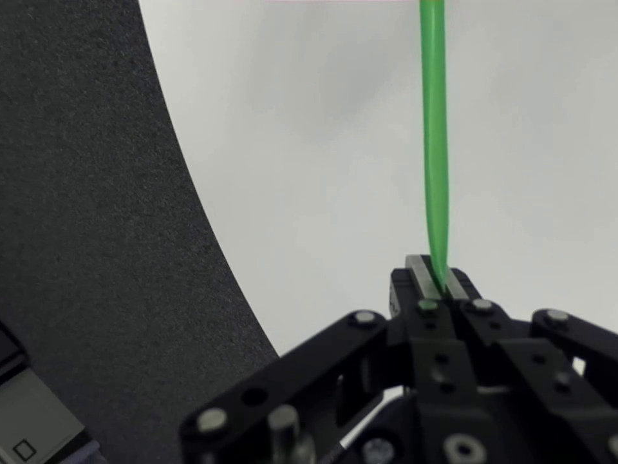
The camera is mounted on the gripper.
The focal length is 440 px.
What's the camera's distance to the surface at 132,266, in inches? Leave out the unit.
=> 66.8
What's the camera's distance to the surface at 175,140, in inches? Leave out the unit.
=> 52.2
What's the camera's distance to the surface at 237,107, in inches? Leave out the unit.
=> 11.8
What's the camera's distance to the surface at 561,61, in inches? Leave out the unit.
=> 7.8
